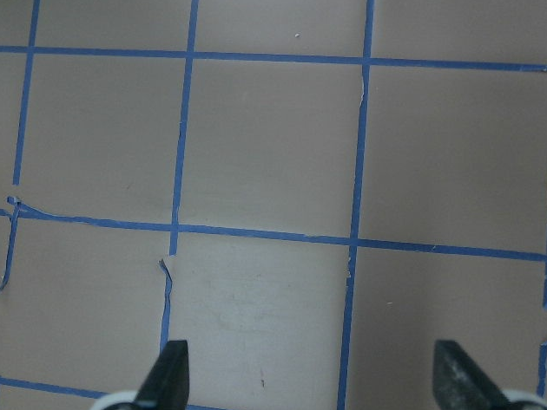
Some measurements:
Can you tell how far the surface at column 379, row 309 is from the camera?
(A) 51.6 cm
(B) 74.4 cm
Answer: (A)
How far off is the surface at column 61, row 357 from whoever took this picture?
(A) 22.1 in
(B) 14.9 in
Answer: (A)
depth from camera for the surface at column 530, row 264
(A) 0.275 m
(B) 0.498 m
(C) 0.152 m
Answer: (B)
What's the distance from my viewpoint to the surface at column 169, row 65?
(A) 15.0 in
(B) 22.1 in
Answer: (B)
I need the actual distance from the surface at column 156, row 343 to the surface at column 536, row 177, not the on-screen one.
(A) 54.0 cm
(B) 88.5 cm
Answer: (A)
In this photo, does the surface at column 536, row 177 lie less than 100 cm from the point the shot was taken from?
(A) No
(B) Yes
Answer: (B)
